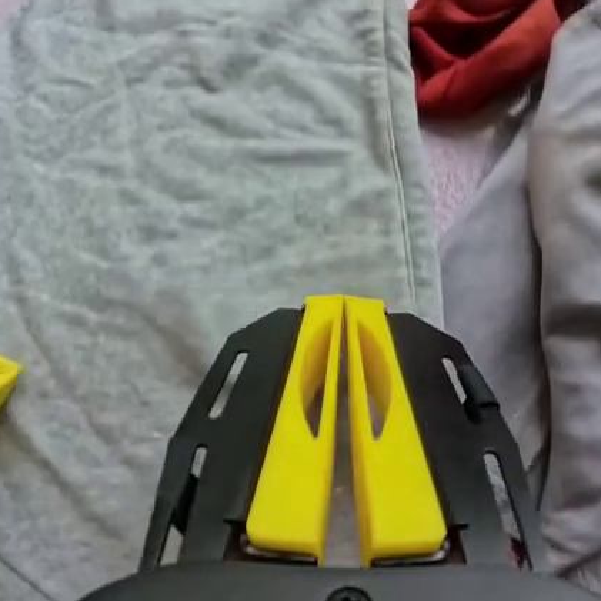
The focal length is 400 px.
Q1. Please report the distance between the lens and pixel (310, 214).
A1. ~8.5 in

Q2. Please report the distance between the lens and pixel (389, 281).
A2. ~7.5 in

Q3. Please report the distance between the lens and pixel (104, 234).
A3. ~8.5 in

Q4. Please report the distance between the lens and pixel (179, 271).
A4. ~8.3 in

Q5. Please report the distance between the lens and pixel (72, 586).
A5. ~6.9 in

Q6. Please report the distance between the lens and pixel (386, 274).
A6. ~7.6 in

